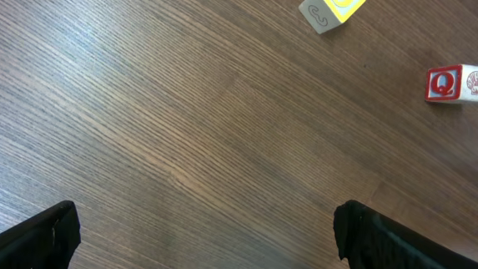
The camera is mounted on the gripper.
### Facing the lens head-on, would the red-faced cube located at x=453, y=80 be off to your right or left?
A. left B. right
A

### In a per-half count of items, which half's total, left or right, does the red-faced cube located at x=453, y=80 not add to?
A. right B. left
B

